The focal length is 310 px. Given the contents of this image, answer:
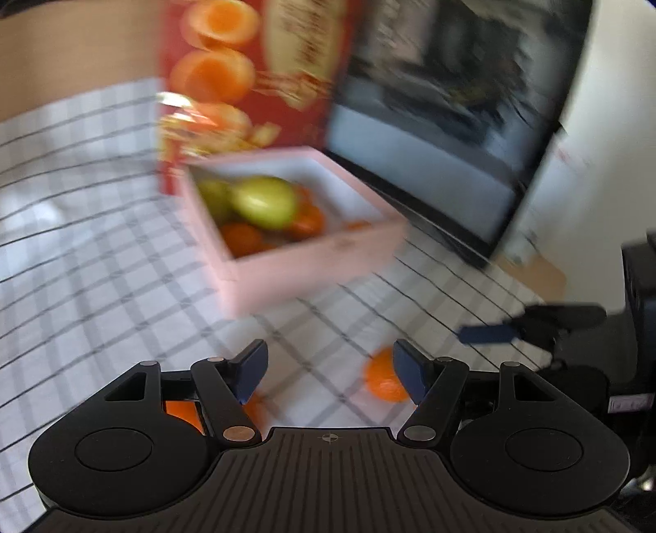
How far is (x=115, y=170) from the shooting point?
0.309 metres

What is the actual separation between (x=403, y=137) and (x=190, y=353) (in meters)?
0.378

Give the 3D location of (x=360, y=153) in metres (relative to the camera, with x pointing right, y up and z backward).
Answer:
(0.049, 0.183, -0.460)

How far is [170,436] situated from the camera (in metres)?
0.054

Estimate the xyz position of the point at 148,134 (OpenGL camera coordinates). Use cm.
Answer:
(-25.0, 18.8, -34.3)

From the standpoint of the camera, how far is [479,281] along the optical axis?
37.6 centimetres

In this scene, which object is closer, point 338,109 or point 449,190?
point 449,190

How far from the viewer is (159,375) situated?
0.080 metres

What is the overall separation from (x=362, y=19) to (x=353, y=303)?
0.486 meters

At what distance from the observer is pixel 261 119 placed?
1.152 ft

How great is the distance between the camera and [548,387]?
69 mm

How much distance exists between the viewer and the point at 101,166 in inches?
11.61

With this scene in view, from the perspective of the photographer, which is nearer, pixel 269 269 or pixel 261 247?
pixel 269 269

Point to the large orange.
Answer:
(183, 412)

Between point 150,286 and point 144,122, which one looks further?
point 144,122

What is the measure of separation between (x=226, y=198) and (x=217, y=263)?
0.328 ft

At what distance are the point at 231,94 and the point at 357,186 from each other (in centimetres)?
19.2

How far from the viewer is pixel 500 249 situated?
0.363 meters
